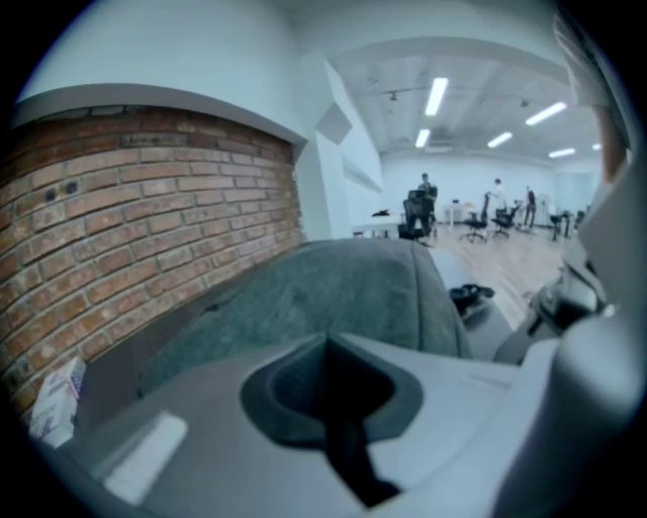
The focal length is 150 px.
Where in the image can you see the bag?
(334,292)

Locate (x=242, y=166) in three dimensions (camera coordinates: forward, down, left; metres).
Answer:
(0.580, -0.420, 0.378)

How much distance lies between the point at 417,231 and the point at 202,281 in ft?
9.628

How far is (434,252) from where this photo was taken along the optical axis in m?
0.538

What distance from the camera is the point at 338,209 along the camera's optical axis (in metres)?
1.062

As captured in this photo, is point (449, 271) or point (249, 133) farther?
point (249, 133)

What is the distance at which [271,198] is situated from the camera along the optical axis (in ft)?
2.489

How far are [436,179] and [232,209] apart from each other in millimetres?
5583

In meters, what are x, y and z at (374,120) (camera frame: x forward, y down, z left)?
(2.811, -3.306, -1.183)

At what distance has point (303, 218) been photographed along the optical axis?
1.018 meters

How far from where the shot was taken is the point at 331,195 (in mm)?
965

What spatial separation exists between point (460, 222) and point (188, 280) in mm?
6128

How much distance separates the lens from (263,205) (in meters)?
0.710

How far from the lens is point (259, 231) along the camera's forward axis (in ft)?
2.272

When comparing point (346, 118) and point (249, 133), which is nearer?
point (249, 133)

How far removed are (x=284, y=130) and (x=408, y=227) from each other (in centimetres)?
246.6

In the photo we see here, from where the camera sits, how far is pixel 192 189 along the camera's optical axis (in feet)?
1.330

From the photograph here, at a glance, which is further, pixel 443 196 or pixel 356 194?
pixel 443 196
